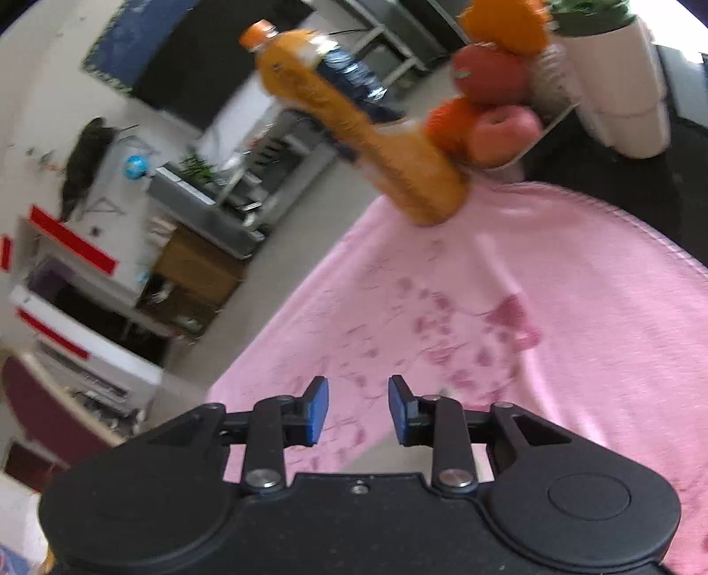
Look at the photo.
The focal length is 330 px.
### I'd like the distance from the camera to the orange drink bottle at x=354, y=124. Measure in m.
0.285m.

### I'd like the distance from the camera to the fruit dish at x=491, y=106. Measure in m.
0.297m.

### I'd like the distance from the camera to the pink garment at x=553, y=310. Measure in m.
0.234m.

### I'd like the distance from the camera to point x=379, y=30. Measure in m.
1.501m.

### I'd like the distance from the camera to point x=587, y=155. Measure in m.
0.256m.

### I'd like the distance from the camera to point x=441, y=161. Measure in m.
0.342m.

